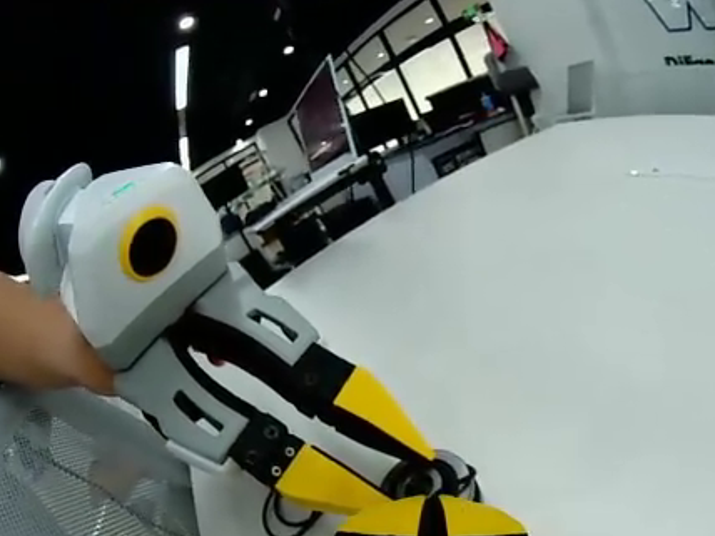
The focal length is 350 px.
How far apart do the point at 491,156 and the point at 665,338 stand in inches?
29.77

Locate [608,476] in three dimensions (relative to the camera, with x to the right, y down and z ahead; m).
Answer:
(0.095, 0.080, 0.094)

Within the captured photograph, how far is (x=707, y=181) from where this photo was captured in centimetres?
24.8

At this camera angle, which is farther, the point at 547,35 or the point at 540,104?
the point at 540,104

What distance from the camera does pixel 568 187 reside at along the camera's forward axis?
1.290 ft

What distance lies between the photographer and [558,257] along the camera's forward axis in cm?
25.5

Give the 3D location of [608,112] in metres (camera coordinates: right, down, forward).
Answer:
(1.383, -0.996, 1.553)

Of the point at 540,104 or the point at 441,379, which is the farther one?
the point at 540,104

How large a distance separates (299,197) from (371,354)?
0.48 metres

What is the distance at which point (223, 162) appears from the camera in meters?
4.84

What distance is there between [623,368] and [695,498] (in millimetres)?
81

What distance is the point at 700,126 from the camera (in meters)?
0.45

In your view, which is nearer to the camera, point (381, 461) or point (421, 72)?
point (381, 461)

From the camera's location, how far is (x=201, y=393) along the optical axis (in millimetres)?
124

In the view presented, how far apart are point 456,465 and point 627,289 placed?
163 mm

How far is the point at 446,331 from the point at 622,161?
426 mm

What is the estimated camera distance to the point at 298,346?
0.15m

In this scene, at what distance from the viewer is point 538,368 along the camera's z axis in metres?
0.17

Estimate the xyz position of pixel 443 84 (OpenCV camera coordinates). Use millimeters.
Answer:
(789, -1963, 3298)

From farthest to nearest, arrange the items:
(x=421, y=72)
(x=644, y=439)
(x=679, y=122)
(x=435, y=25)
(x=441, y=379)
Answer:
(x=421, y=72)
(x=435, y=25)
(x=679, y=122)
(x=441, y=379)
(x=644, y=439)

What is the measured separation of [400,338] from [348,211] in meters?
2.20

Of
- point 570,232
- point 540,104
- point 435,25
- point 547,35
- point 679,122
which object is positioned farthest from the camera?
point 435,25

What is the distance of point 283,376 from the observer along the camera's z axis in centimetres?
14.4
